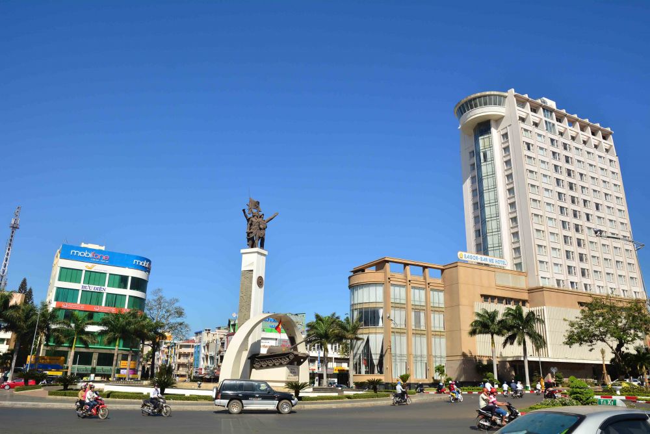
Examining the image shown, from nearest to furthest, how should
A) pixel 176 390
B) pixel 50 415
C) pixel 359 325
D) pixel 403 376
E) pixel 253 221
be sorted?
pixel 50 415, pixel 176 390, pixel 253 221, pixel 403 376, pixel 359 325

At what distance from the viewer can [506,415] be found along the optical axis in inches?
741

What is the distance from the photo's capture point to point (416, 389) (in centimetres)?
5006

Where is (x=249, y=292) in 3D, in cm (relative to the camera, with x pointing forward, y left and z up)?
(3812, 605, -610)

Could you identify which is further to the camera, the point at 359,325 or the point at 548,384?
the point at 359,325

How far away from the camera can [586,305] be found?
72.5 metres

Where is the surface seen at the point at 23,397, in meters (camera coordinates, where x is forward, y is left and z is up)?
(29.98, 19.08, -11.46)

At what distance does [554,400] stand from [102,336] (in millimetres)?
74984

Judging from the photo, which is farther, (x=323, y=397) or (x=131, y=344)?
(x=131, y=344)

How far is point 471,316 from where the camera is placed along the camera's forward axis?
232ft

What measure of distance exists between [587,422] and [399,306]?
215 ft

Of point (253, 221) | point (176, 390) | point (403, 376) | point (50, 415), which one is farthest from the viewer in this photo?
point (403, 376)

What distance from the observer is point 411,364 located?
6800 centimetres

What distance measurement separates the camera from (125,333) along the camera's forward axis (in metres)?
66.2

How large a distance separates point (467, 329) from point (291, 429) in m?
57.2

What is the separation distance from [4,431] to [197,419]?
8.11 m

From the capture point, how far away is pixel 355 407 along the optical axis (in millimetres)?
32812

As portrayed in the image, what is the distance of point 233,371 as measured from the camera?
33812 mm

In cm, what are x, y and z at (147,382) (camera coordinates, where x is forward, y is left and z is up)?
(5062, 1894, -1776)

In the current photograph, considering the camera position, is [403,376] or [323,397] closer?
[323,397]

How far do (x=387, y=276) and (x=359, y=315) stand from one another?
7.12m

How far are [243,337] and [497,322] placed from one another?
3856 cm

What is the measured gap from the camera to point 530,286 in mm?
77688
